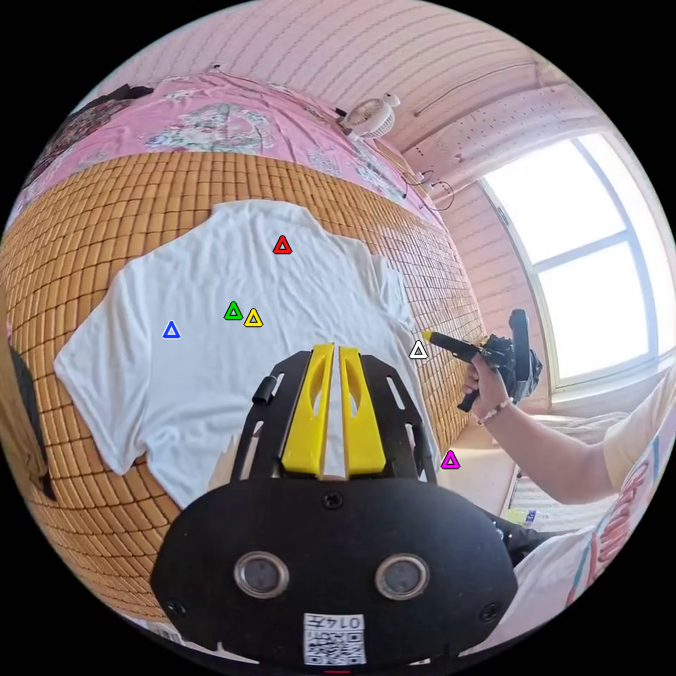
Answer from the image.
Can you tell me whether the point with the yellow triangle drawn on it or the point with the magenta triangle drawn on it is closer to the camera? The point with the yellow triangle drawn on it.
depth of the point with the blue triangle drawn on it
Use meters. Somewhere near 0.173 metres.
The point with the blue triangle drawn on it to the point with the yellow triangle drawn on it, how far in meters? Looks like 0.103 metres.
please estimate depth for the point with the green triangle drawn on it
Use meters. Estimated at 0.223 metres.
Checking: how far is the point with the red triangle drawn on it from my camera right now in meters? 0.281 metres or so.
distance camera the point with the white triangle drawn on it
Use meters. Estimated at 0.442 metres.
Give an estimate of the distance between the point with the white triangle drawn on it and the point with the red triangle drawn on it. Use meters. Looks like 0.360 metres.
